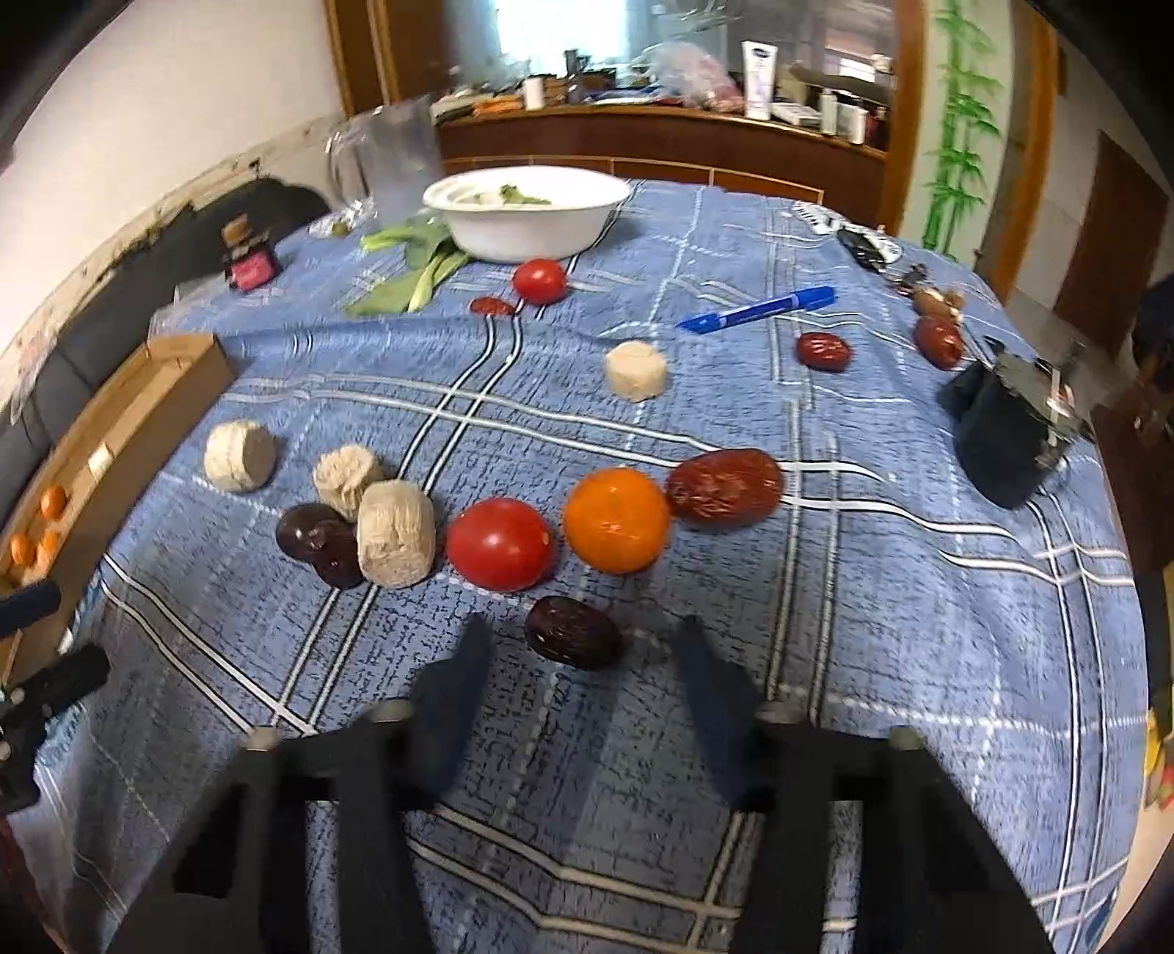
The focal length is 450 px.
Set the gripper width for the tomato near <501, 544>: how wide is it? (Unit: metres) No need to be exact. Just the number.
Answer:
0.03
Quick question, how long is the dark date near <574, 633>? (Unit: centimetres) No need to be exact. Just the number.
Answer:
3
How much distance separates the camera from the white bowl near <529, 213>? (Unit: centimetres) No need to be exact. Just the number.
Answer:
24
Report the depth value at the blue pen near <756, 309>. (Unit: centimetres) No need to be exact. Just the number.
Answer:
23
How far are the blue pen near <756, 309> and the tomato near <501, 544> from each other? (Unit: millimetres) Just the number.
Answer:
205
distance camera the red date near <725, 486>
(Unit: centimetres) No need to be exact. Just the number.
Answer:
13
